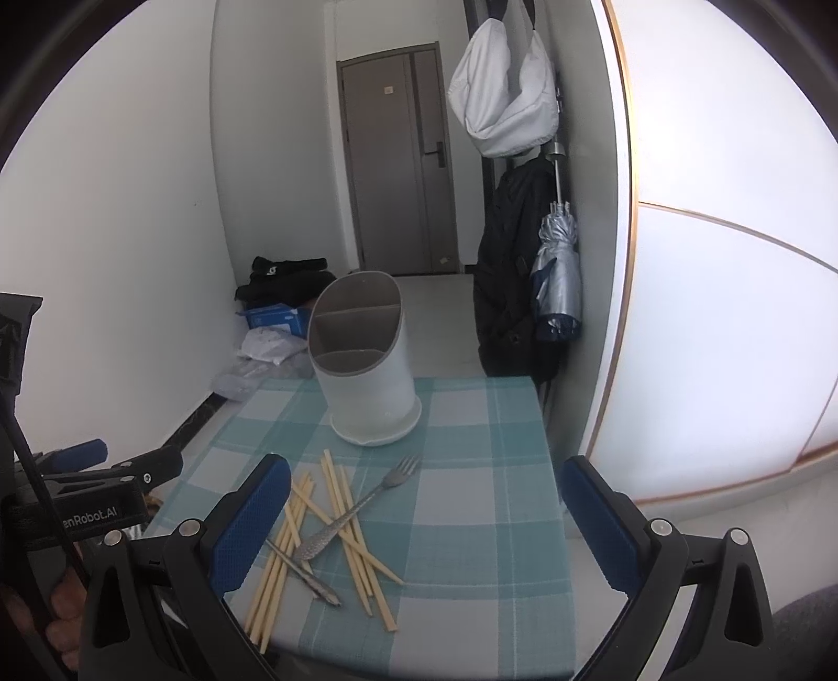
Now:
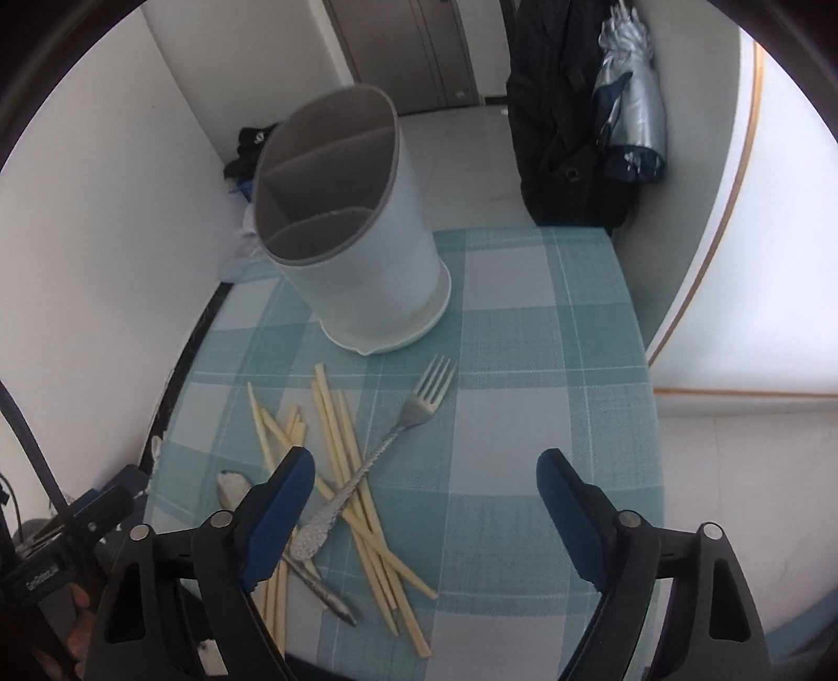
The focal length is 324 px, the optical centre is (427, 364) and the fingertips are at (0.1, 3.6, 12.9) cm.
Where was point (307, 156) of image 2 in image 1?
[346, 311]
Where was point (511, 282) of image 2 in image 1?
[461, 410]
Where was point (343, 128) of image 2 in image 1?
[368, 298]
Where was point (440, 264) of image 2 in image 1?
[415, 396]
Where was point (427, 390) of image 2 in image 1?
[402, 466]
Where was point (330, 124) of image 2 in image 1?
[361, 294]
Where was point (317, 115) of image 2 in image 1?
[355, 284]
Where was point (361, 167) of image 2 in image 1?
[379, 326]
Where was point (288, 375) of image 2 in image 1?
[301, 454]
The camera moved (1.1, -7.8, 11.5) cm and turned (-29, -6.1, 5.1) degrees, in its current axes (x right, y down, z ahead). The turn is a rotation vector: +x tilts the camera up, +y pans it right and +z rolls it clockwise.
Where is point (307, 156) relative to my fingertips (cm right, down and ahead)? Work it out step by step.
In image 1: (346, 311)
Lens distortion: too large to triangulate
Estimated depth ~ 17.4 cm
Right of the camera ~ -8.1 cm
Down from the camera ~ -14.0 cm
Offset = (right, down, depth) - fingertips = (-8.1, -14.0, 17.4) - (0.1, 3.6, 12.9) = (-8.2, -17.6, 4.5) cm
Between the fingers? no
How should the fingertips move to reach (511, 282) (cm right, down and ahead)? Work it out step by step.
In image 1: (461, 410)
Lens distortion: too large to triangulate
Estimated depth ~ 25.2 cm
Right of the camera ~ 6.9 cm
Down from the camera ~ -6.7 cm
Offset = (right, down, depth) - fingertips = (6.9, -6.7, 25.2) - (0.1, 3.6, 12.9) = (6.8, -10.3, 12.3) cm
Between the fingers? no
